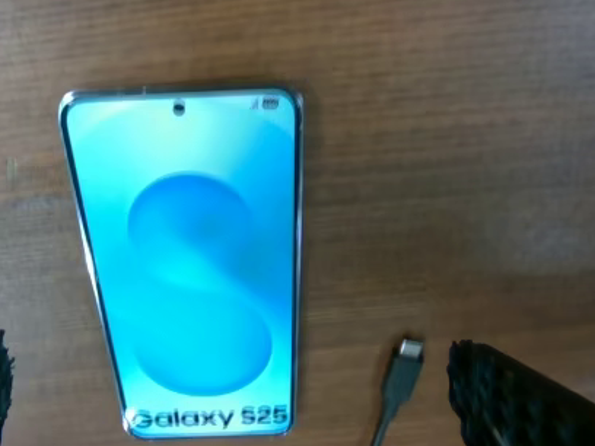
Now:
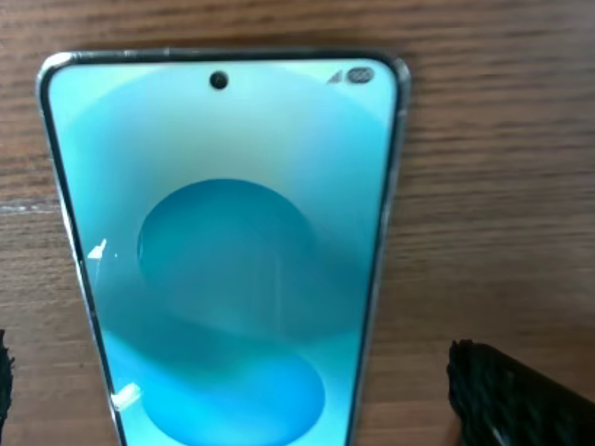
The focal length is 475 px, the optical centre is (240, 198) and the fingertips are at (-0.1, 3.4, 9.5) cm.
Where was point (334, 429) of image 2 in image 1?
[281, 371]
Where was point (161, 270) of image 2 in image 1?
[145, 242]
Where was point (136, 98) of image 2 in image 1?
[125, 122]
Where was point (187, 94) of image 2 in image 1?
[158, 118]
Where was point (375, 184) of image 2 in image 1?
[290, 177]
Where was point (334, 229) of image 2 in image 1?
[264, 209]
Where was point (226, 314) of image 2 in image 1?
[193, 275]
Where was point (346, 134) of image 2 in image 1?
[266, 143]
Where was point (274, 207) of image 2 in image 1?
[222, 193]
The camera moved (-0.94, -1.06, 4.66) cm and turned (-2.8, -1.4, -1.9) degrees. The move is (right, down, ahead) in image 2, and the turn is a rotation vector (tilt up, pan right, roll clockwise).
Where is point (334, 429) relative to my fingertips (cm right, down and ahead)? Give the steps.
Match in image 1: (281, 371)
Lens distortion: small
With the camera's turn undone = (281, 371) rotated by (2.8, 1.4, 1.9) degrees = (287, 347)
Disparity in y = 347 − 429 = -82 px
Pixels from centre = 347 − 198 = 149 px
Depth = (focal length × move down − pixels from centre × move ahead) / disparity = (475 × (-1.06) − 149 × 4.66) / (-82) = (-503.5 − 694.34) / (-82) = -1197.84 / (-82) = 14.6 cm
Right of the camera = (x − centre x) × depth / focal length = (334 − 240) × 14.6 / 475 = 2.9 cm
Down from the camera = (y − centre y) × depth / focal length = (429 − 198) × 14.6 / 475 = 7.1 cm
Offset = (right, down, depth) − fingertips = (2.9, 7.1, 14.6) − (-0.1, 3.4, 9.5) = (3.0, 3.7, 5.1) cm
Between the fingers? no
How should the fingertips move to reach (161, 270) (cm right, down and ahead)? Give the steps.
Match in image 1: (145, 242)
Lens distortion: small
With the camera's turn undone = (145, 242) rotated by (2.8, 1.4, 1.9) degrees = (156, 216)
Disparity in y = 216 − 270 = -54 px
Pixels from centre = 216 − 198 = 18 px
Depth = (focal length × move down − pixels from centre × move ahead) / disparity = (475 × (-1.06) − 18 × 4.66) / (-54) = (-503.5 − 83.88) / (-54) = -587.38 / (-54) = 10.9 cm
Right of the camera = (x − centre x) × depth / focal length = (161 − 240) × 10.9 / 475 = -1.8 cm
Down from the camera = (y − centre y) × depth / focal length = (270 − 198) × 10.9 / 475 = 1.7 cm
Offset = (right, down, depth) − fingertips = (-1.8, 1.7, 10.9) − (-0.1, 3.4, 9.5) = (-1.7, -1.7, 1.4) cm
Between the fingers? no
